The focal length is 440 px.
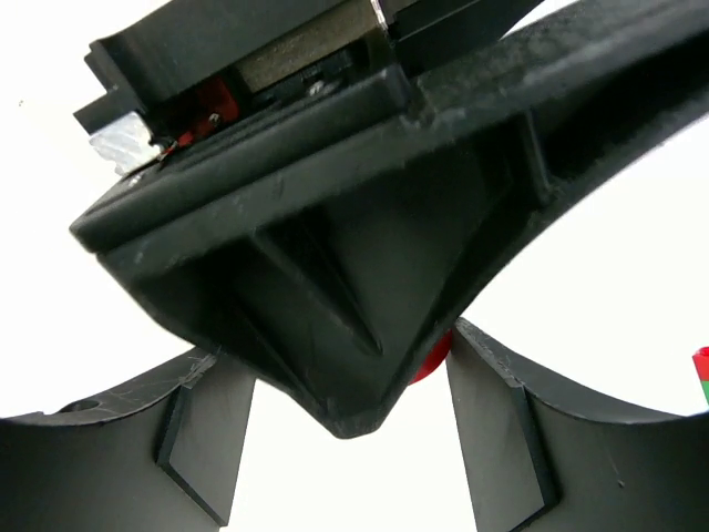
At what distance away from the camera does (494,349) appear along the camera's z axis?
0.108 meters

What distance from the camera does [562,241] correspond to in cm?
33.9

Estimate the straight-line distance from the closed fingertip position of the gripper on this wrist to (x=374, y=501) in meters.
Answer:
0.214

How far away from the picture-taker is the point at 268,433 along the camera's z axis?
0.307 metres

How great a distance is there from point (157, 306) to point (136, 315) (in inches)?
10.90

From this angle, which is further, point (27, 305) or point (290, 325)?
point (27, 305)

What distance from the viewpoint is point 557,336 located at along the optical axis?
0.328 m

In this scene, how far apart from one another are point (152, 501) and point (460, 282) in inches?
2.50

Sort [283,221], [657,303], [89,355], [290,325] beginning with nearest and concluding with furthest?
[283,221]
[290,325]
[89,355]
[657,303]

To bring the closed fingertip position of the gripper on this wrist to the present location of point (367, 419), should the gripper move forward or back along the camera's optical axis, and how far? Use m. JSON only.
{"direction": "back", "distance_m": 0.041}

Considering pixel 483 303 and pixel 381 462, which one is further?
pixel 483 303

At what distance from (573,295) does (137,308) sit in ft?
1.067

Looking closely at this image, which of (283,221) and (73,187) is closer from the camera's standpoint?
(283,221)

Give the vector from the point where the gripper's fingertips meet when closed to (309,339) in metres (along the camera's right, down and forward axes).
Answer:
(-0.009, -0.005, -0.056)

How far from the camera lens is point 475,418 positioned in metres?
0.104

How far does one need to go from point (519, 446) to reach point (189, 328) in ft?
0.198

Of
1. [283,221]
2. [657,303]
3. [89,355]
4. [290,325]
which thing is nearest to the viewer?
[283,221]

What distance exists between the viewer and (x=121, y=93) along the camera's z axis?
0.061 metres

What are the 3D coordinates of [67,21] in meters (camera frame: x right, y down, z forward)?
(-0.225, -0.192, 0.342)

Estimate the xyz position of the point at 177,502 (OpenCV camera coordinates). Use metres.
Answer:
(-0.032, 0.044, 0.079)

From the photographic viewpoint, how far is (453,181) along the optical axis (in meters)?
0.071

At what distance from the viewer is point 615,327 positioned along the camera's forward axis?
0.331m

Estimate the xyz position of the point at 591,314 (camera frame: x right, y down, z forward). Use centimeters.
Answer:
(18.4, 3.8, 33.2)

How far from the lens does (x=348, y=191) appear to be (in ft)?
0.219

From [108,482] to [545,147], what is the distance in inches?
3.02

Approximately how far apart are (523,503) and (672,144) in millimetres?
394

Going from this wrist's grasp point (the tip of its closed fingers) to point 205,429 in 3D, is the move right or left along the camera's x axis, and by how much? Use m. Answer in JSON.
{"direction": "left", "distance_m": 0.031}
